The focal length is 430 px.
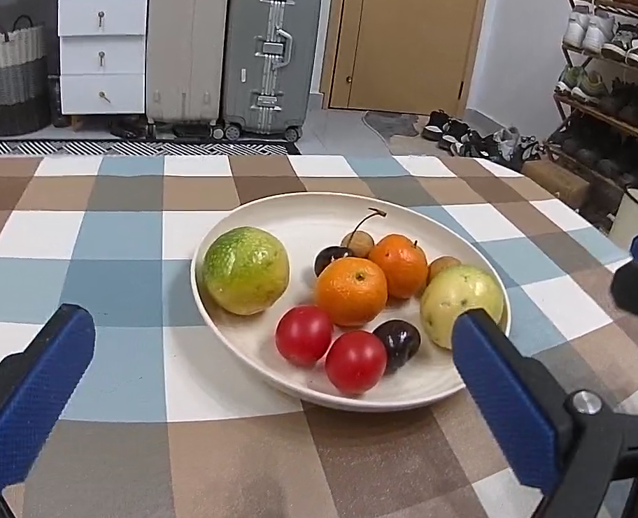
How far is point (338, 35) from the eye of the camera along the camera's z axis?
1.994 metres

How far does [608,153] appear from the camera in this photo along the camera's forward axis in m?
1.363

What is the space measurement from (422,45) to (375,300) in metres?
2.303

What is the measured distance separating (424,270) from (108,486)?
21.2 centimetres

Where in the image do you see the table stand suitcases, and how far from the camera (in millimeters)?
(235, 45), 1441 millimeters

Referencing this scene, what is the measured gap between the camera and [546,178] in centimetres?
141.1

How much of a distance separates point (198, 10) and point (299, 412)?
1.540 meters

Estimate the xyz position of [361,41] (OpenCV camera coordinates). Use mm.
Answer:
(244, -1126, 2042)

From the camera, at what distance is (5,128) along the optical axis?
4.403 feet

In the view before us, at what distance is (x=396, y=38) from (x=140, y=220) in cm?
217.4

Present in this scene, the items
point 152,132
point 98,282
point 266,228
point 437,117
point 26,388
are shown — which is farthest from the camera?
point 437,117

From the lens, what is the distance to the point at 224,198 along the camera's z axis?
1.195ft

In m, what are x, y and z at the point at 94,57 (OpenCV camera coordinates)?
(-0.843, -0.736, 1.322)

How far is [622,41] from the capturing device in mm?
1115

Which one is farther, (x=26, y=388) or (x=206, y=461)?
(x=206, y=461)

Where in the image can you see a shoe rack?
(634, 60)

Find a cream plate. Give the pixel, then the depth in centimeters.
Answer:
(341, 208), 33.8 centimeters

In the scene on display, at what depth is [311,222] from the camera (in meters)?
0.332

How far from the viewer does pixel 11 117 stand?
4.348 feet

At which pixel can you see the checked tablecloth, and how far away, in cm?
(173,444), 17.7 cm

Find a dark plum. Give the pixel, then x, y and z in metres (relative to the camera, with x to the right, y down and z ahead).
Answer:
(396, 337), at (0.041, 0.042, 0.222)
